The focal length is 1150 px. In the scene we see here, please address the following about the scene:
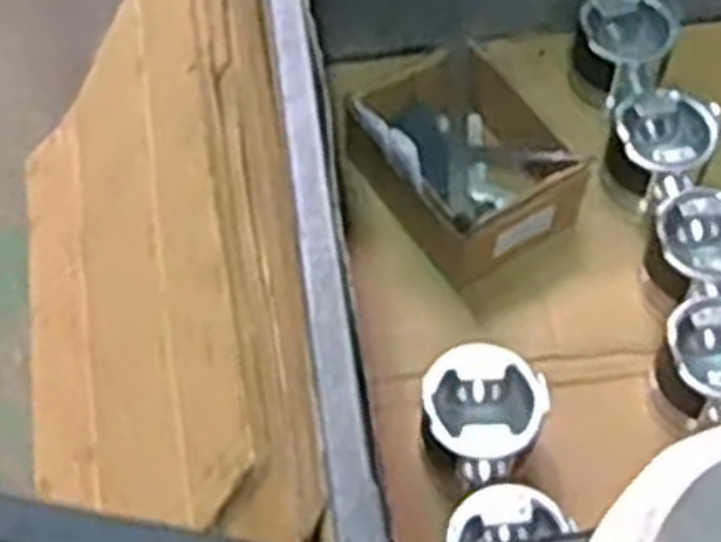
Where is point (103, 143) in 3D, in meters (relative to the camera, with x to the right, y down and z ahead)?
(-0.279, -0.139, 1.260)

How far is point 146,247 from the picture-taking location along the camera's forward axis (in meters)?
1.095

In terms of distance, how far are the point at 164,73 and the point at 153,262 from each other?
0.620 feet

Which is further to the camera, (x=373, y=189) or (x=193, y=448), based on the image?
(x=373, y=189)

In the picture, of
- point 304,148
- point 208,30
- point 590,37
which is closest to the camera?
point 304,148

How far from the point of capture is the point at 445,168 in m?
1.120

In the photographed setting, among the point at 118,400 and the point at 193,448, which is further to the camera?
the point at 118,400

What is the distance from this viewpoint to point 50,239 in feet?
4.436

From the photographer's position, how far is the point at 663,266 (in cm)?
101.4

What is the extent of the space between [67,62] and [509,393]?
2.955 ft

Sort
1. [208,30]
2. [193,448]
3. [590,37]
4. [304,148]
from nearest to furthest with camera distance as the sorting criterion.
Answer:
[304,148] → [193,448] → [208,30] → [590,37]

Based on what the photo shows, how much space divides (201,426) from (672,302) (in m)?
0.443

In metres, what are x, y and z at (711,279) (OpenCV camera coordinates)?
(0.310, 0.007, 1.006)

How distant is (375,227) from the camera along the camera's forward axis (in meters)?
1.127

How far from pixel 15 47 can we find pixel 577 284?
2.887ft

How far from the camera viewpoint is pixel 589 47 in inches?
44.60

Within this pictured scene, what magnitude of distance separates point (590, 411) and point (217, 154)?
15.59 inches

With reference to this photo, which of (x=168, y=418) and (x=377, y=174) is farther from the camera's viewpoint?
(x=377, y=174)

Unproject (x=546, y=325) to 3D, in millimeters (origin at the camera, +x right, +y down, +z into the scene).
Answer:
(181, 53, 1122)

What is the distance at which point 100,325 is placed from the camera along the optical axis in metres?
1.190

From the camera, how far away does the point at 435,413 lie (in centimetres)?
93.4

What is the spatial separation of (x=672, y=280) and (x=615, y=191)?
14.1 cm

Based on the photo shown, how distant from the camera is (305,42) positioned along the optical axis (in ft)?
2.190
